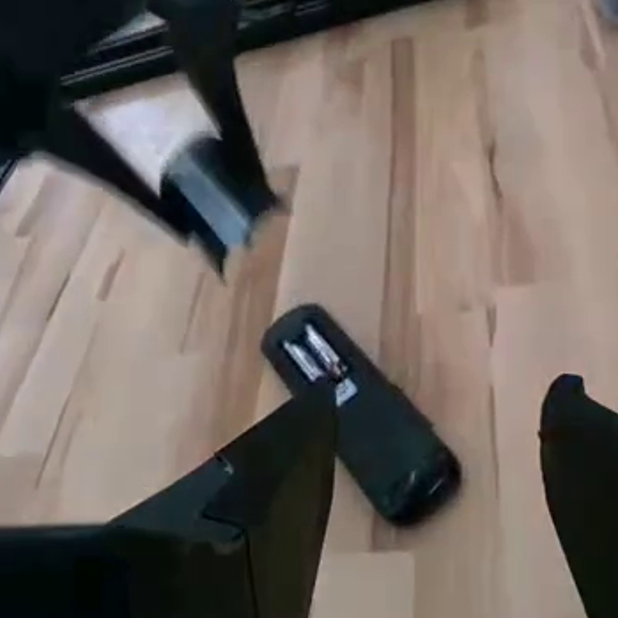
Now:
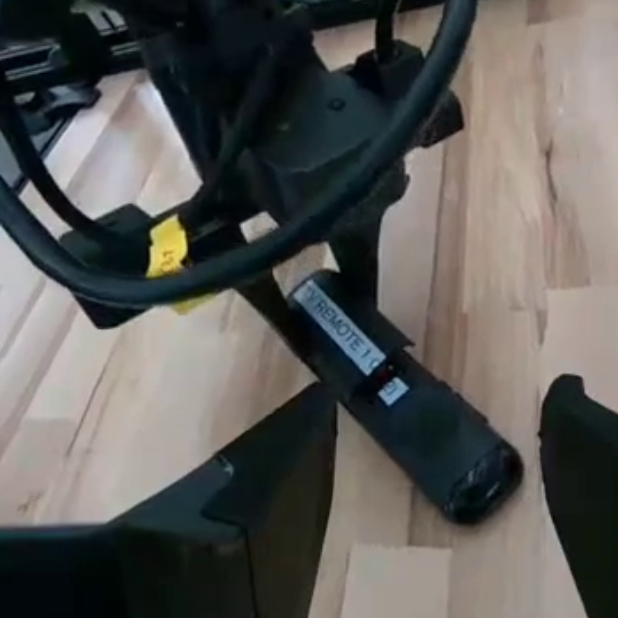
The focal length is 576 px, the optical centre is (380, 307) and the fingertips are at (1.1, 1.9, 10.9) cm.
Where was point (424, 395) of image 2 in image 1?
[375, 401]
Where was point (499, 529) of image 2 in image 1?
[439, 530]
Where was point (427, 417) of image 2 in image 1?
[376, 420]
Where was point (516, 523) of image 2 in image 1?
[455, 524]
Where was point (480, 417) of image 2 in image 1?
[426, 419]
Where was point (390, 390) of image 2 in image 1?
[340, 391]
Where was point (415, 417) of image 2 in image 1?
[364, 421]
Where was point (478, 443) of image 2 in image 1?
[422, 445]
